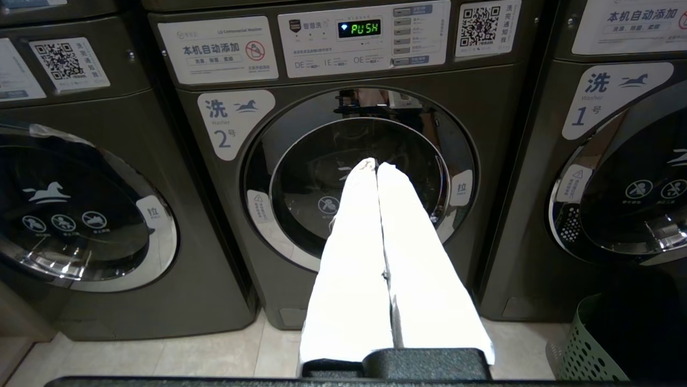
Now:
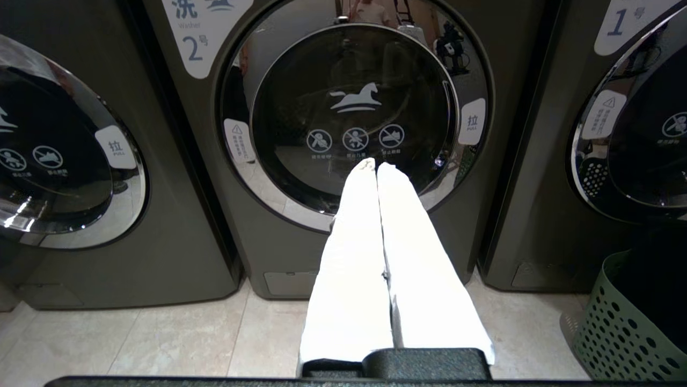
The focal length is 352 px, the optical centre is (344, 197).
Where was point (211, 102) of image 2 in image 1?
[236, 177]
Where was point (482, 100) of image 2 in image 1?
[469, 171]
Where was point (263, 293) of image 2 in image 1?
[278, 324]
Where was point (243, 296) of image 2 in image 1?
[259, 326]
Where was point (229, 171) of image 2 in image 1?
[251, 230]
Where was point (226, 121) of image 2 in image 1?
[249, 192]
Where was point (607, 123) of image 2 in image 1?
[577, 190]
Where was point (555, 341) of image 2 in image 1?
[541, 368]
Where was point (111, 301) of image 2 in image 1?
[141, 333]
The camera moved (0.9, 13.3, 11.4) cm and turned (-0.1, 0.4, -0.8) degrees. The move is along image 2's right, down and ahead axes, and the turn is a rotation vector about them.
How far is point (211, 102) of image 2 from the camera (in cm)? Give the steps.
Same point in image 1: (236, 177)
Lens distortion: small
With the camera's turn undone = (236, 177) rotated by (0.1, -0.4, 0.8) degrees = (234, 175)
Shift in y = 175 - 102 = 73 px
Pixels from centre = 175 - 197 = -22 px
Depth = (focal length · move down - pixels from centre · move ahead) / shift = (352 · 13.3 - (-22) · 11.4) / 73 = (4681.6 - (-250.8)) / 73 = 4932.4 / 73 = 67.6 cm
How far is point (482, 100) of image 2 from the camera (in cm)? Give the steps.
Same point in image 1: (469, 171)
Lens distortion: small
With the camera's turn undone = (469, 171) rotated by (0.1, -0.4, 0.8) degrees = (467, 172)
Shift in y = 172 - 100 = 72 px
Pixels from centre = 172 - 197 = -25 px
Depth = (focal length · move down - pixels from centre · move ahead) / shift = (352 · 13.3 - (-25) · 11.4) / 72 = (4681.6 - (-285)) / 72 = 4966.6 / 72 = 69.0 cm
